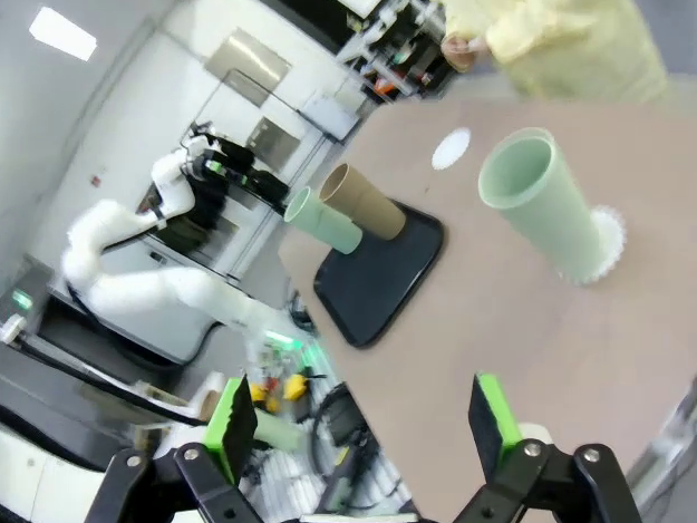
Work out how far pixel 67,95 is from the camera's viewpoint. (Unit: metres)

2.752 m

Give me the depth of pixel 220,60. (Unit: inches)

151.1 in

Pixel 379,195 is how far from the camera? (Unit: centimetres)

73.3 cm

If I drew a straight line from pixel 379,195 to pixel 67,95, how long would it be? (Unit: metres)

3.530 m

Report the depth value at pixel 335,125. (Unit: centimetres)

431.0 cm

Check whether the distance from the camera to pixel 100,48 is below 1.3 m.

No

